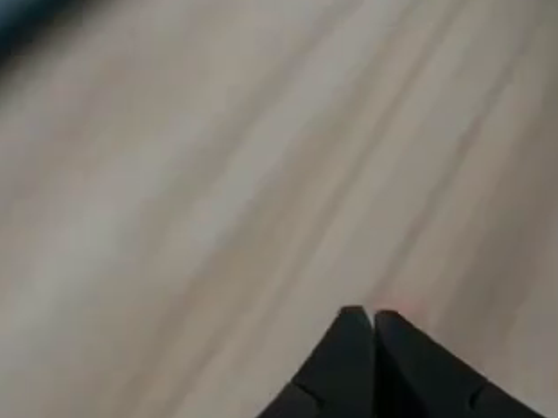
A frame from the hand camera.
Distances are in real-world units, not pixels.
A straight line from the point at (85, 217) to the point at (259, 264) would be 8 cm long.
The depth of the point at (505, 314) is 22 cm.
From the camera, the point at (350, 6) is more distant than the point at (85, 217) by 9 cm.
